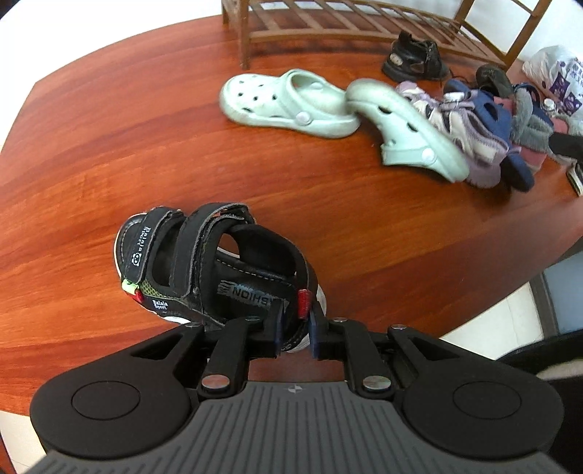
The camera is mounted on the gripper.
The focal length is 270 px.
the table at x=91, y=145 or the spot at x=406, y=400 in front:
spot at x=406, y=400
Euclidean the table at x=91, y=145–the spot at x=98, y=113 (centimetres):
7.3
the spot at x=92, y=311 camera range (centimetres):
20.8
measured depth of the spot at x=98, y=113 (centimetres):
30.4
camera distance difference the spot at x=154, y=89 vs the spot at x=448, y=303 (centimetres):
7.7
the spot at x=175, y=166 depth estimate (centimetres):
27.8
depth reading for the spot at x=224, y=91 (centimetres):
27.8
